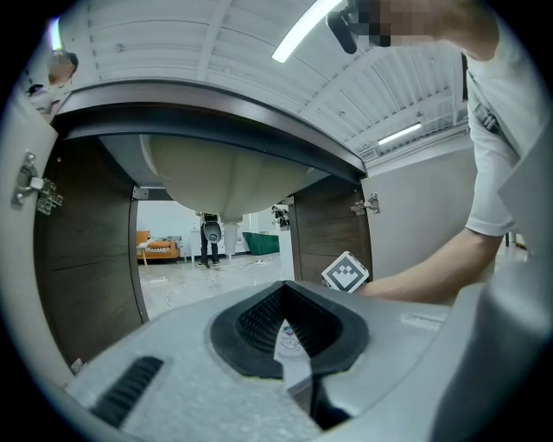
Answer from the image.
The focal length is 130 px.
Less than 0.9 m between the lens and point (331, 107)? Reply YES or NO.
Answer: NO
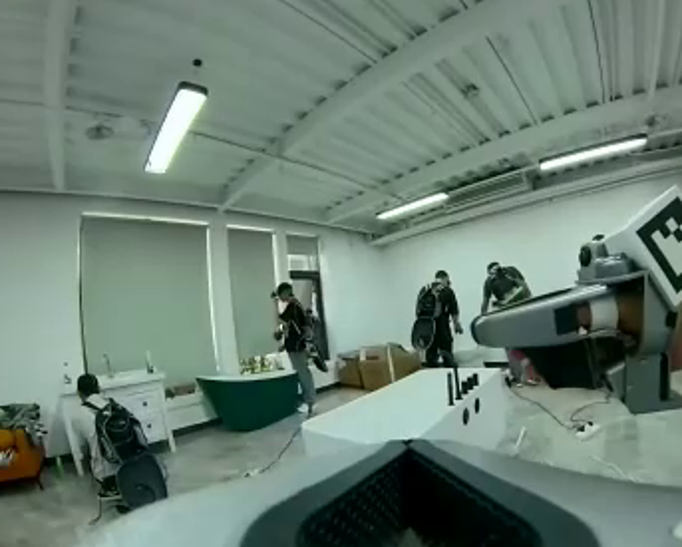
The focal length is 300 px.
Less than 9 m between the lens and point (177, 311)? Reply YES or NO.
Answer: YES
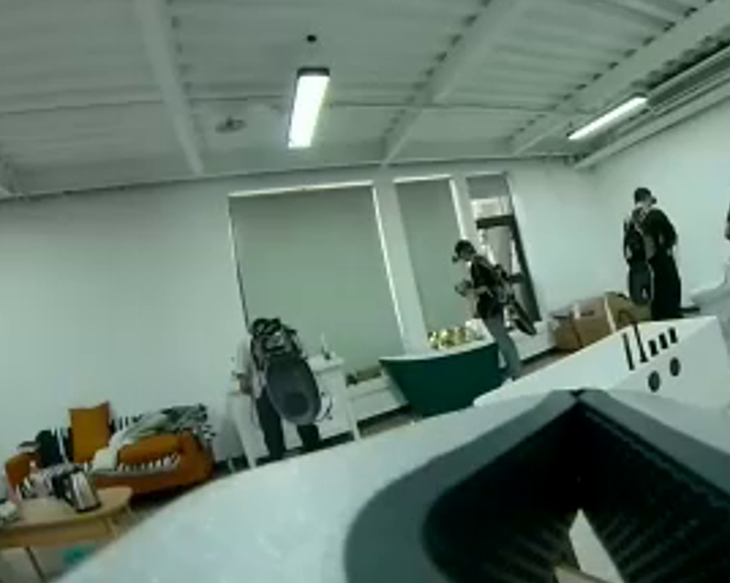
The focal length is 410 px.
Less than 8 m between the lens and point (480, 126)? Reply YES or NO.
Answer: YES
